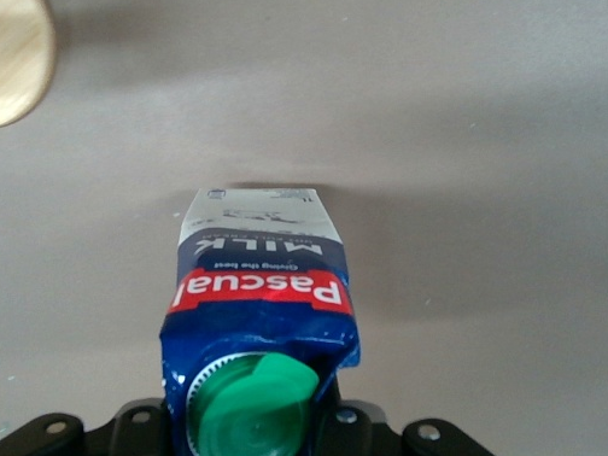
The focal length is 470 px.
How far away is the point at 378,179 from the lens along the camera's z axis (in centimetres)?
32.4

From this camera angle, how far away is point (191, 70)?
1.016 ft

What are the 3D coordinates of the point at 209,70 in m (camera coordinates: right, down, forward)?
(-0.063, -0.106, 0.309)

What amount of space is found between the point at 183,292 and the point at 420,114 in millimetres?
229

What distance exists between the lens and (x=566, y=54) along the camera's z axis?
0.30 m

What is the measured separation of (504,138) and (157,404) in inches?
10.97

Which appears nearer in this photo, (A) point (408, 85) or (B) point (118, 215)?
(A) point (408, 85)

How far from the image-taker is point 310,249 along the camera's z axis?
0.17 m

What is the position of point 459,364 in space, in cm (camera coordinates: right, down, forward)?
(11.8, 10.4, 35.9)

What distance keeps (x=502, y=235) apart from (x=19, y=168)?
0.35m

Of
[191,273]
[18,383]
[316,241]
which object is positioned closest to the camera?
[191,273]

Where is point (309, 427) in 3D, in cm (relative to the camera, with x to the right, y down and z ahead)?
(0.1, 5.4, 12.6)

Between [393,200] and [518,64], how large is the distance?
4.62 inches

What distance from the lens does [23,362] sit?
376mm

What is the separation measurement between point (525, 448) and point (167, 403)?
35.4 centimetres

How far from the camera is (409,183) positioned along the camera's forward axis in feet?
1.06

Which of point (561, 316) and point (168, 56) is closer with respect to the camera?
point (168, 56)

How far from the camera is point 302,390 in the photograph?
0.12m

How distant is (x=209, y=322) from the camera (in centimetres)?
12.1

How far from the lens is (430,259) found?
0.34 meters

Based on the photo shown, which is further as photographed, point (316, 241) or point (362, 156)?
point (362, 156)

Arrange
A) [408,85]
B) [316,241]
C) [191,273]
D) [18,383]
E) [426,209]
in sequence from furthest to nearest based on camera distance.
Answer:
[18,383] → [426,209] → [408,85] → [316,241] → [191,273]

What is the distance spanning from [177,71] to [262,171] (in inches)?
3.46
